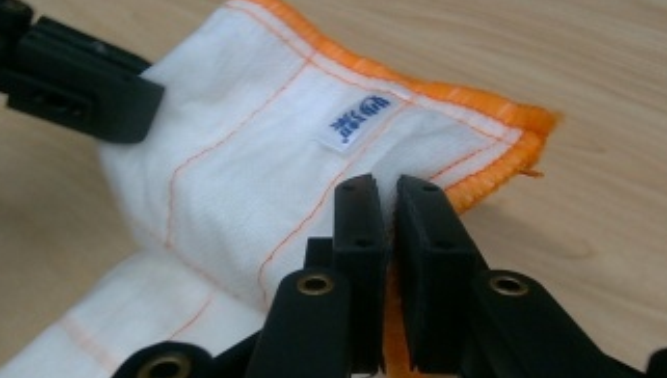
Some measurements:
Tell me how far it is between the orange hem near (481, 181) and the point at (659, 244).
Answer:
14.7 cm
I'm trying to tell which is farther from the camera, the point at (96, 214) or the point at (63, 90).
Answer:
The point at (96, 214)
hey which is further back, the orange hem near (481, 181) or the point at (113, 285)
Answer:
The point at (113, 285)
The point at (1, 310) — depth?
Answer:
19.4 cm
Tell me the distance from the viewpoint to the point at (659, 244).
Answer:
19.2 cm
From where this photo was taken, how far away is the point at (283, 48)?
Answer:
15.2 cm
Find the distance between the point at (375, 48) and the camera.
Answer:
30.0 cm
